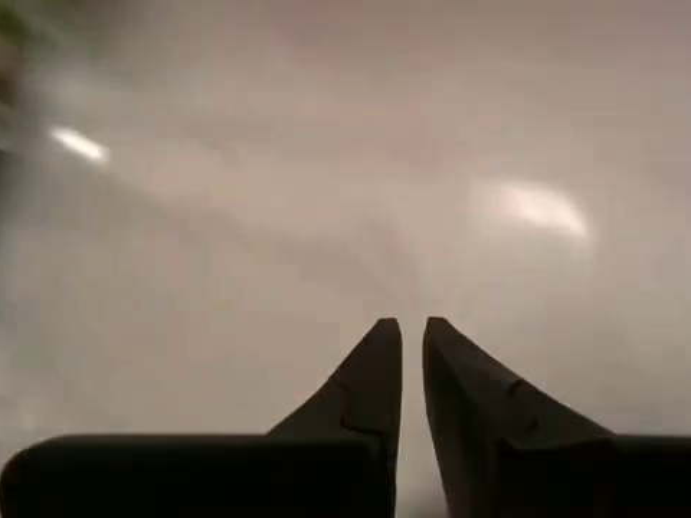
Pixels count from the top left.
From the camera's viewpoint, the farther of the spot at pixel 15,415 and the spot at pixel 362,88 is the spot at pixel 15,415.
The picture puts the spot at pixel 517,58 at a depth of 0.273m.
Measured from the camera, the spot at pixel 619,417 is 0.224m away.
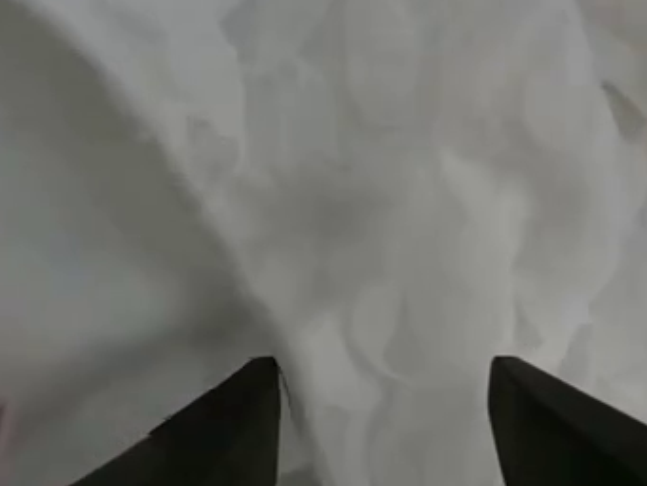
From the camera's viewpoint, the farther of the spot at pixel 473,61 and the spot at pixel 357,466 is the spot at pixel 473,61.
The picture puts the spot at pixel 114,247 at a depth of 0.115m.
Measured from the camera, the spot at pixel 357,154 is 0.141m away.
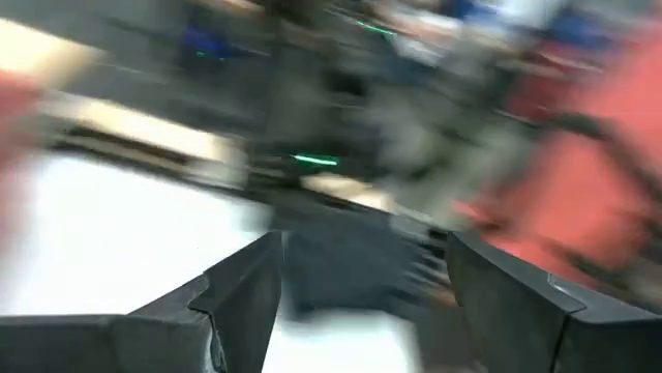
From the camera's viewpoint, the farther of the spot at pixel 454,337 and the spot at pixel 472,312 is the spot at pixel 454,337.
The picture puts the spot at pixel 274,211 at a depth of 0.638m.
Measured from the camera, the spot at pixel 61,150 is 0.626m away.
